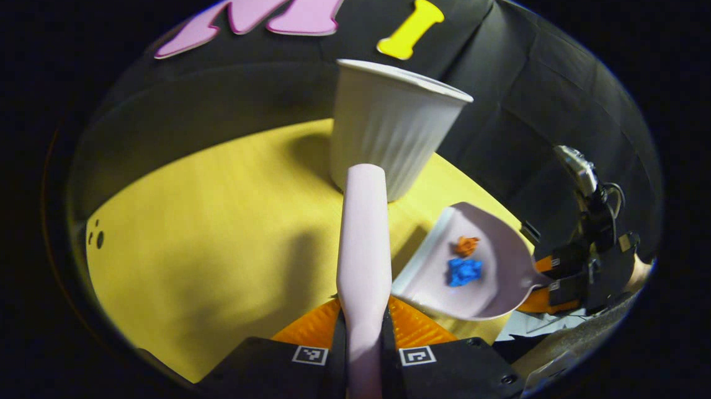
How far is the surface at (247, 193) to the surface at (335, 178) in millimeters? 173 mm
the camera and the surface at (257, 121) more than 800 mm apart? Yes or no? no
The surface at (407, 196) or the surface at (347, 87): which one is nearer the camera? the surface at (347, 87)
Which is farther from the spot the photo was taken from, the surface at (247, 193) or the surface at (324, 105)? the surface at (324, 105)
